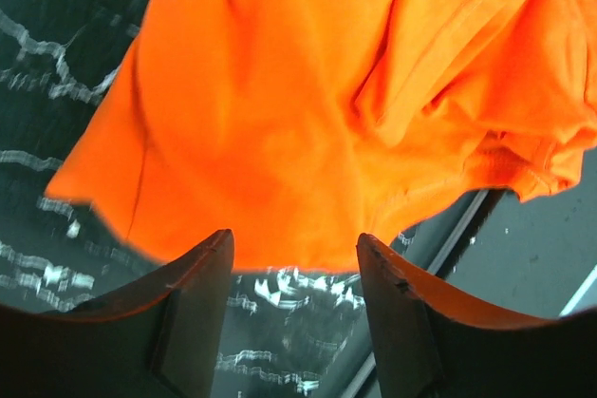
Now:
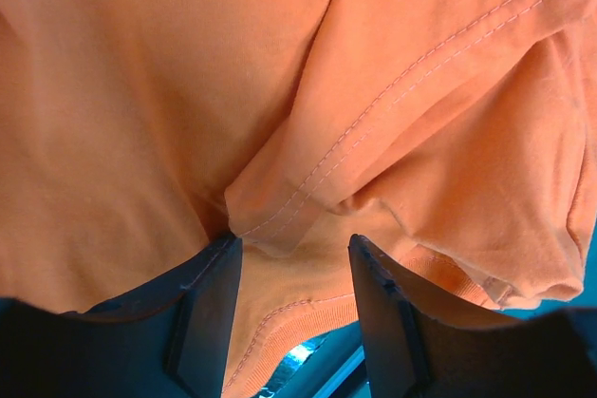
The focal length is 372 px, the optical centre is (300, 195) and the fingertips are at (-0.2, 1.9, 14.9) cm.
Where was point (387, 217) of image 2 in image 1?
[457, 110]
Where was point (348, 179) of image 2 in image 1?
[425, 91]
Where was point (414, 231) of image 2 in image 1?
[476, 116]
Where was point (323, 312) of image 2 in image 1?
[416, 202]
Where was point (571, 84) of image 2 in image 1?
[568, 3]
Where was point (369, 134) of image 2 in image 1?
[436, 57]
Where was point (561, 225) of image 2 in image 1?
[579, 98]
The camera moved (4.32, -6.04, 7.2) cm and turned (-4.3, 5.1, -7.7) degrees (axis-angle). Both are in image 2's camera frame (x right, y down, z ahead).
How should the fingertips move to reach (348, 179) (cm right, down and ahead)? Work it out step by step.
Same point in image 1: (425, 91)
Lens distortion: small
With the camera's turn undone = (425, 91) rotated by (4.3, -5.1, 7.7) degrees = (406, 79)
Disparity in y = 79 - 179 = -100 px
Pixels from centre = 79 - 195 = -116 px
Depth = (focal length * move down - pixels from centre * move ahead) / disparity = (372 * (-6.04) - (-116) * 7.2) / (-100) = (-2246.88 - (-835.2)) / (-100) = -1411.68 / (-100) = 14.1 cm
Right of the camera = (x - centre x) * depth / focal length = (348 - 300) * 14.1 / 372 = 1.8 cm
Down from the camera = (y - centre y) * depth / focal length = (179 - 195) * 14.1 / 372 = -0.6 cm
Offset = (right, down, depth) - fingertips = (1.8, -0.6, 14.1) - (-0.2, 1.9, 14.9) = (2.0, -2.5, -0.8) cm
Between the fingers? no
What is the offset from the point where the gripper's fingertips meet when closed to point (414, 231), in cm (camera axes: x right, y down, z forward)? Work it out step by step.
Same point in image 1: (476, 116)
Lens distortion: small
With the camera's turn undone = (476, 116) rotated by (4.3, -5.1, 7.7) degrees = (450, 112)
Disparity in y = 112 - 231 = -119 px
Pixels from centre = 112 - 195 = -83 px
Depth = (focal length * move down - pixels from centre * move ahead) / disparity = (372 * (-6.04) - (-83) * 7.2) / (-119) = (-2246.88 - (-597.6)) / (-119) = -1649.28 / (-119) = 13.9 cm
Right of the camera = (x - centre x) * depth / focal length = (414 - 300) * 13.9 / 372 = 4.3 cm
Down from the camera = (y - centre y) * depth / focal length = (231 - 195) * 13.9 / 372 = 1.3 cm
Offset = (right, down, depth) - fingertips = (4.3, 1.3, 13.9) - (-0.2, 1.9, 14.9) = (4.5, -0.6, -1.0) cm
Between the fingers? maybe
